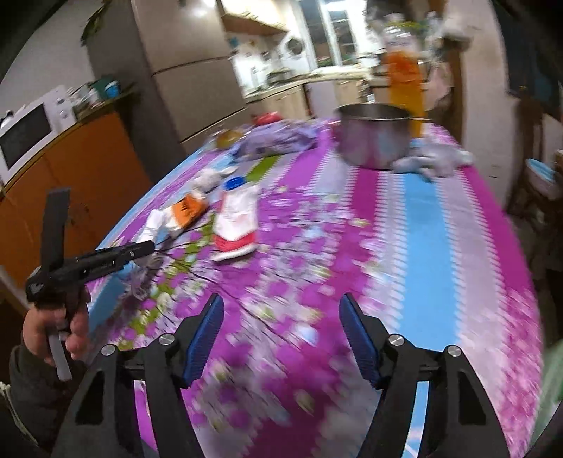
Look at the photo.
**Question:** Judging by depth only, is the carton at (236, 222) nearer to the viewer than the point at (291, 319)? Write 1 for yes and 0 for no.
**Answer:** 0

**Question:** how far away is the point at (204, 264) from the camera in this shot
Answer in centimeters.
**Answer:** Its depth is about 25cm.

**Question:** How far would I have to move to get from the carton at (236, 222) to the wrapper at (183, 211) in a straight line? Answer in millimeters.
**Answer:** Approximately 132mm.

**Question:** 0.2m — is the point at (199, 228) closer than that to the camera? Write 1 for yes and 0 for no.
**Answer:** 0

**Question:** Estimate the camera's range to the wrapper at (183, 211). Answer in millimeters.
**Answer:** Somewhere near 334mm.

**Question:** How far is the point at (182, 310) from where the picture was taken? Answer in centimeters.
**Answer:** It's about 21cm away.

